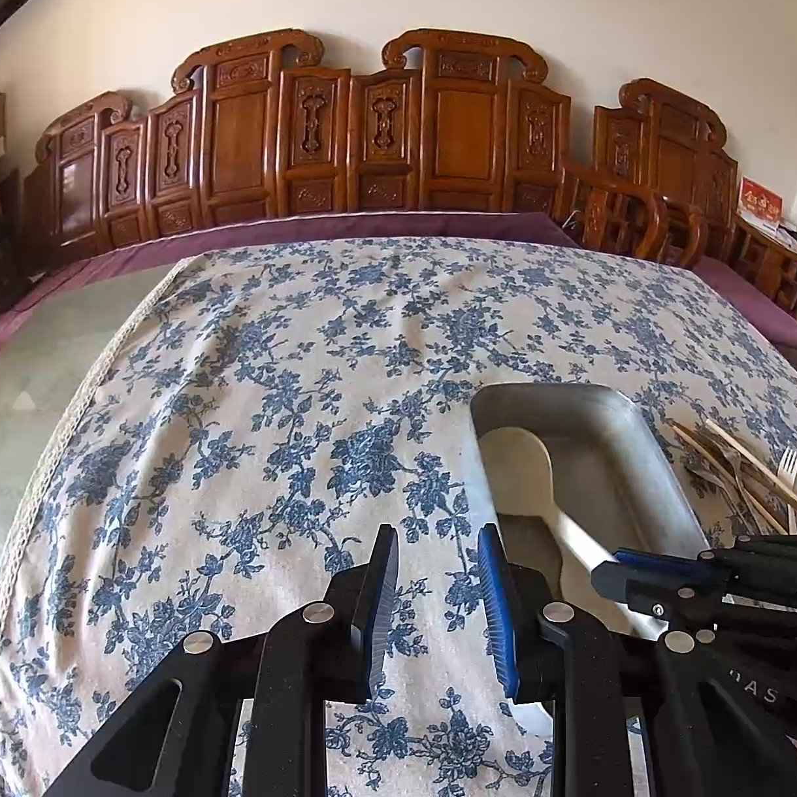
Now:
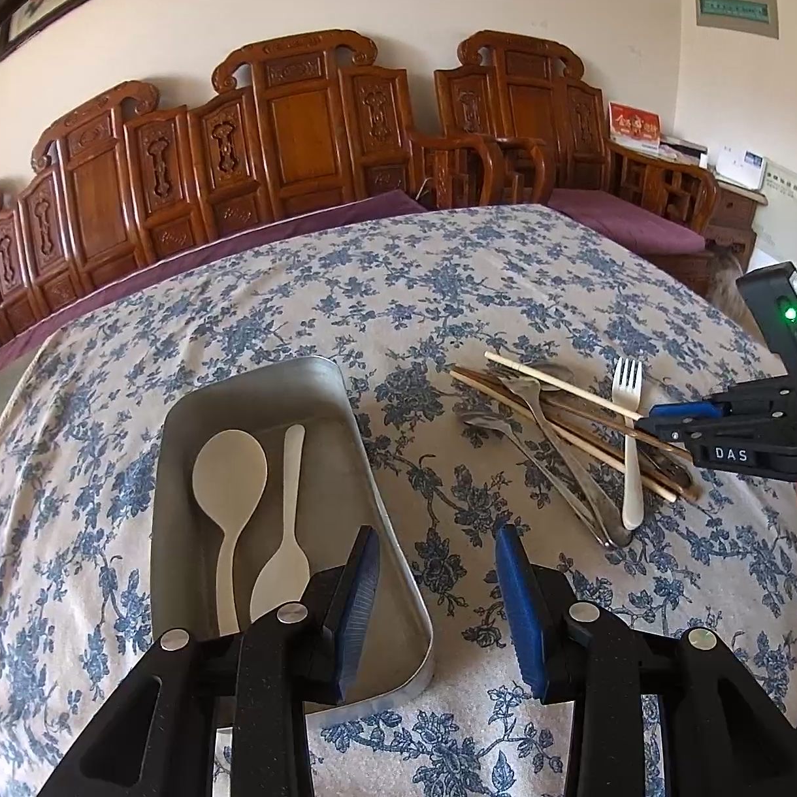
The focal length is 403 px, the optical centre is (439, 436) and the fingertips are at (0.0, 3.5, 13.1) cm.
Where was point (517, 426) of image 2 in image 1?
[725, 486]
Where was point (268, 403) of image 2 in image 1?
[546, 415]
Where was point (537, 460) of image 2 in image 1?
[738, 517]
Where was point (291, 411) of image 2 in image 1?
[556, 428]
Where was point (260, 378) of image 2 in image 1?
[553, 392]
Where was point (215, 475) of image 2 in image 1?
[512, 470]
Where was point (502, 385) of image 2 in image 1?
[715, 449]
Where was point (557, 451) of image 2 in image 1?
[749, 513]
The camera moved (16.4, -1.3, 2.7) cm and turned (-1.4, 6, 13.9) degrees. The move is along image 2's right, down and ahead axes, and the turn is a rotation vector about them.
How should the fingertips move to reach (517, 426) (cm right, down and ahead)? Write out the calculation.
Match in image 1: (725, 486)
Lens distortion: too large to triangulate
Depth ≈ 28.2 cm
Right of the camera = (x − centre x) × depth ÷ focal length = (517 − 439) × 28.2 ÷ 403 = 5.5 cm
Down from the camera = (y − centre y) × depth ÷ focal length = (426 − 436) × 28.2 ÷ 403 = -0.7 cm
From the fingertips = (right, down, depth) − fingertips = (5.5, -0.7, 28.2) − (0.0, 3.5, 13.1) = (5.5, -4.2, 15.1) cm
Between the fingers? no
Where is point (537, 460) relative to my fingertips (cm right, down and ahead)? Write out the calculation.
Match in image 1: (738, 517)
Lens distortion: too large to triangulate
Depth ≈ 26.2 cm
Right of the camera = (x − centre x) × depth ÷ focal length = (537 − 439) × 26.2 ÷ 403 = 6.4 cm
Down from the camera = (y − centre y) × depth ÷ focal length = (460 − 436) × 26.2 ÷ 403 = 1.6 cm
From the fingertips = (right, down, depth) − fingertips = (6.4, 1.6, 26.2) − (0.0, 3.5, 13.1) = (6.4, -1.9, 13.1) cm
Between the fingers? no
